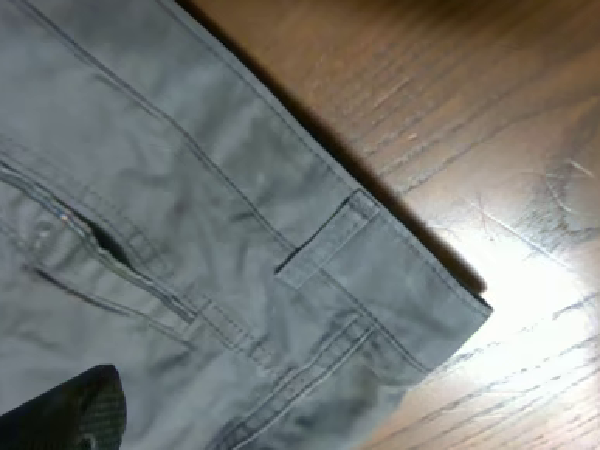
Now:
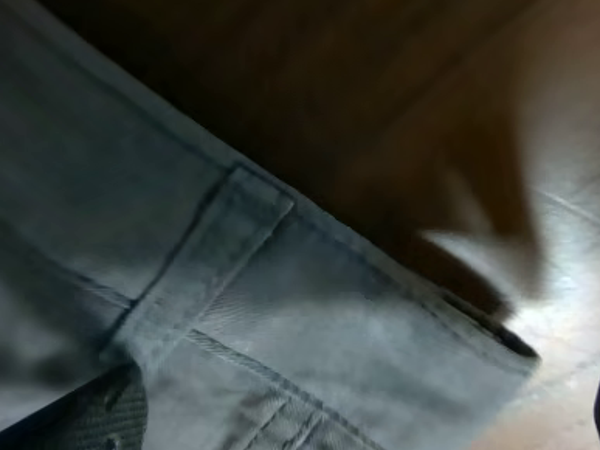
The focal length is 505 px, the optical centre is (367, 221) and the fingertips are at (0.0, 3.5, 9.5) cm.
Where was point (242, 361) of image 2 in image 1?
[341, 290]
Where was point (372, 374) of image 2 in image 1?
[405, 306]
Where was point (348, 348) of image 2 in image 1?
[394, 290]
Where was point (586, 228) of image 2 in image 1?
[524, 245]
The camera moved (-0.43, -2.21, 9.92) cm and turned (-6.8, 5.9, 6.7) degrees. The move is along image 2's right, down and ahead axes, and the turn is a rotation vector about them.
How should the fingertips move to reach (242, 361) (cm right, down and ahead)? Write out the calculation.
Same point in image 1: (341, 290)
Lens distortion: small
With the camera's turn undone = (341, 290) rotated by (6.8, -5.9, -6.7) degrees = (294, 236)
Disparity in y = 236 - 361 = -125 px
Pixels from centre = 236 - 221 = 15 px
Depth = (focal length * move down - pixels from centre * move ahead) / disparity = (505 * (-2.21) - 15 * 9.92) / (-125) = (-1116.05 - 148.8) / (-125) = -1264.85 / (-125) = 10.1 cm
Right of the camera = (x - centre x) * depth / focal length = (242 - 367) * 10.1 / 505 = -2.5 cm
Down from the camera = (y - centre y) * depth / focal length = (361 - 221) * 10.1 / 505 = 2.8 cm
From the fingertips = (right, down, depth) - fingertips = (-2.5, 2.8, 10.1) - (0.0, 3.5, 9.5) = (-2.5, -0.7, 0.6) cm
Between the fingers? maybe
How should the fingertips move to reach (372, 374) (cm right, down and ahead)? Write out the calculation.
Same point in image 1: (405, 306)
Lens distortion: small
With the camera's turn undone = (405, 306) rotated by (6.8, -5.9, -6.7) degrees = (359, 243)
Disparity in y = 243 - 374 = -131 px
Pixels from centre = 243 - 221 = 22 px
Depth = (focal length * move down - pixels from centre * move ahead) / disparity = (505 * (-2.21) - 22 * 9.92) / (-131) = (-1116.05 - 218.24) / (-131) = -1334.29 / (-131) = 10.2 cm
Right of the camera = (x - centre x) * depth / focal length = (372 - 367) * 10.2 / 505 = 0.1 cm
Down from the camera = (y - centre y) * depth / focal length = (374 - 221) * 10.2 / 505 = 3.1 cm
From the fingertips = (right, down, depth) - fingertips = (0.1, 3.1, 10.2) - (0.0, 3.5, 9.5) = (0.1, -0.4, 0.7) cm
Between the fingers? maybe
